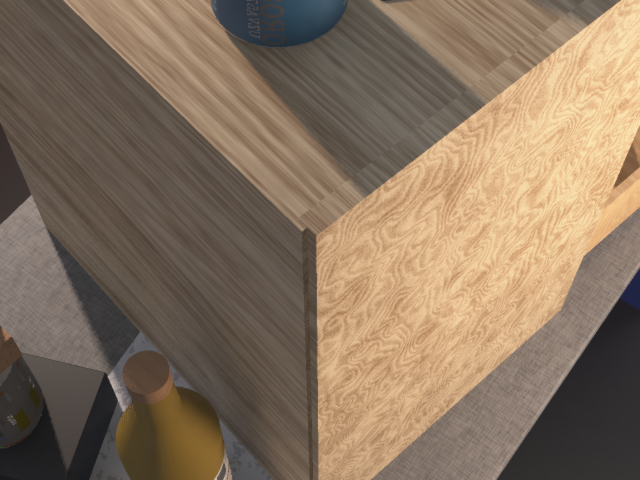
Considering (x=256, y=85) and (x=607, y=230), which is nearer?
(x=256, y=85)

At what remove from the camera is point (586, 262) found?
3.521 ft

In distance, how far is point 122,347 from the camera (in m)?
1.03

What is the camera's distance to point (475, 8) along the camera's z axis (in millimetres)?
581

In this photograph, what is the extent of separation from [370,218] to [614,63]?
8.15 inches

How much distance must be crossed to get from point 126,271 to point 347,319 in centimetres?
33.6

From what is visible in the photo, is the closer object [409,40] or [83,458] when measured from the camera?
[409,40]

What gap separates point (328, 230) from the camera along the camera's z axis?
51.6 cm

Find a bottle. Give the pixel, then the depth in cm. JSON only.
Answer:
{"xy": [167, 427], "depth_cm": 73.3}

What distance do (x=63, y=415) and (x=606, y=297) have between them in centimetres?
52.2

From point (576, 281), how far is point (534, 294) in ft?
0.52

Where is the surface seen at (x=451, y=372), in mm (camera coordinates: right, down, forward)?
(109, 110, 901)

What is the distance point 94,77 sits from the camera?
62.8 centimetres

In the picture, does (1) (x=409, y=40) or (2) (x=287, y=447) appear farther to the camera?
(2) (x=287, y=447)

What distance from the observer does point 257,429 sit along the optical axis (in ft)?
2.89

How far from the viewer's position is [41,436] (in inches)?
35.87

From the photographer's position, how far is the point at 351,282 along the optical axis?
586mm

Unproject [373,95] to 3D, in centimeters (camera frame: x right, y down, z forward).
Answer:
(2.7, -7.3, 55.2)
